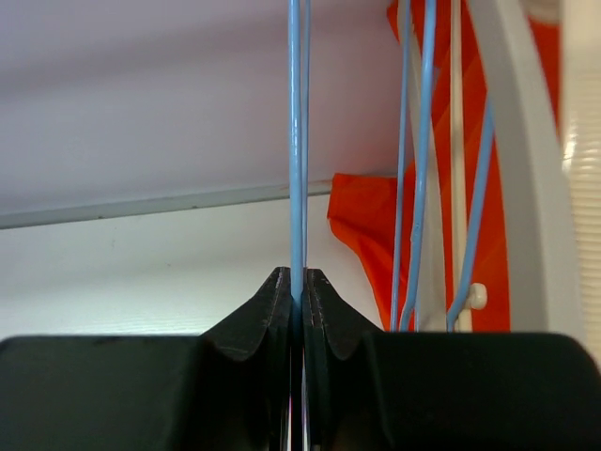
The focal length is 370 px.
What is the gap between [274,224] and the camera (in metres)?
0.575

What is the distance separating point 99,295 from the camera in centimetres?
53.5

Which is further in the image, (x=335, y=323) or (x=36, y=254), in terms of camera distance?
(x=36, y=254)

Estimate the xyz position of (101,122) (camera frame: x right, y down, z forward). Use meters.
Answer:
(-0.242, -0.126, 0.455)

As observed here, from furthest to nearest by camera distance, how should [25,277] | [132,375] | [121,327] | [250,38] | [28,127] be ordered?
[25,277] → [121,327] → [28,127] → [250,38] → [132,375]

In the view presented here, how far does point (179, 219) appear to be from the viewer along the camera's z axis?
587 millimetres

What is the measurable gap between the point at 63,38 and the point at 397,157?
0.460 m

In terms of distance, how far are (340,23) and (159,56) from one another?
19.0 centimetres

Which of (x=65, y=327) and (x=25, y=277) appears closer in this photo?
(x=65, y=327)

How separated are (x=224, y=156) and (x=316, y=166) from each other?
14.5 centimetres

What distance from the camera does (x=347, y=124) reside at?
0.510 meters

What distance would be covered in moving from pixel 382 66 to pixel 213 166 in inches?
10.97

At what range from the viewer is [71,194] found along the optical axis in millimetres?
583

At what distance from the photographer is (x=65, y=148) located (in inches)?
19.27

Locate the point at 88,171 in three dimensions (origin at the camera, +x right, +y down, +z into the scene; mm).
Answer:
(-305, -77, 537)

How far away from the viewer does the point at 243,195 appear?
60.8cm

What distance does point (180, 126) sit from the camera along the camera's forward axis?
1.563 ft
